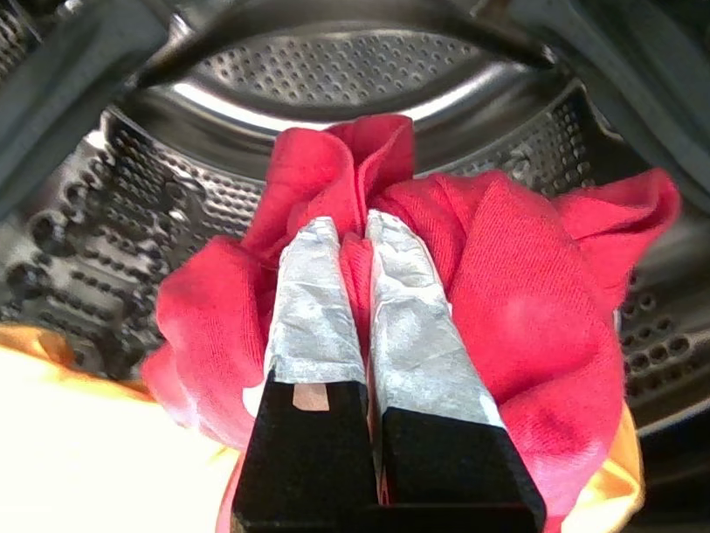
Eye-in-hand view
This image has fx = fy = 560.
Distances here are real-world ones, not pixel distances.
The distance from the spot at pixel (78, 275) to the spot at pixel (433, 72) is 381mm.
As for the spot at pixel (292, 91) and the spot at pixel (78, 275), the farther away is the spot at pixel (292, 91).
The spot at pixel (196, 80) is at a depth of 566mm.
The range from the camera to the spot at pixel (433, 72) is 561mm.
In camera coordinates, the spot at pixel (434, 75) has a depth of 563mm.
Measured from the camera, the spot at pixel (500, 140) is 540mm away.
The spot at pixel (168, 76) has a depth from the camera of 559mm.
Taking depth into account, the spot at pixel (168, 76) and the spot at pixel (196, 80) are 28mm apart.
